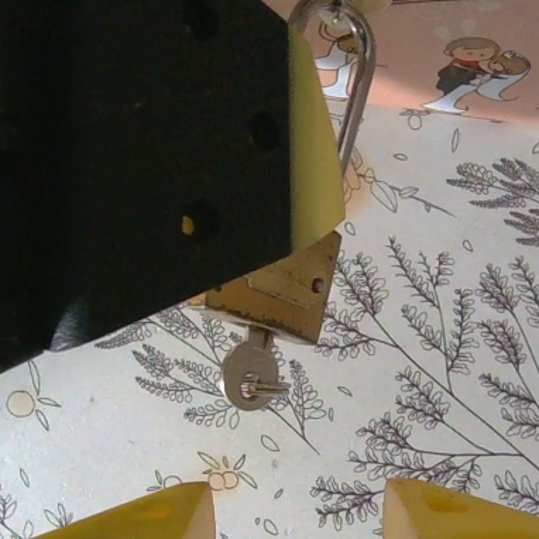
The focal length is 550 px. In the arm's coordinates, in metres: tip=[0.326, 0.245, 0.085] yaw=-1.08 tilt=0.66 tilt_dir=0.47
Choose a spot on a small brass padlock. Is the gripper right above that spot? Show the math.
Small brass padlock: pixel (277, 292)
Where the gripper would land: (293, 472)
Gap right in the picture ≈ -0.003 m
Gap up in the picture ≈ 0.038 m
Picture right, in the arm's axes = (cos(yaw), sin(yaw)) = (cos(-1.08), sin(-1.08)) = (0.471, -0.882)
Picture up, in the arm's axes = (-sin(yaw), cos(yaw)) = (0.882, 0.471)
Move = gap right * picture right + gap up * picture up = -0.003 * (0.471, -0.882) + 0.038 * (0.882, 0.471) = (0.032, 0.021) m
New position = tip + move = (0.326, 0.245) + (0.032, 0.021) = (0.358, 0.266) m
Distance to move = sqrt(0.032^2 + 0.021^2) = 0.038 m
Lined up (within 0.02 m)? 0.038 >= 0.02, so no
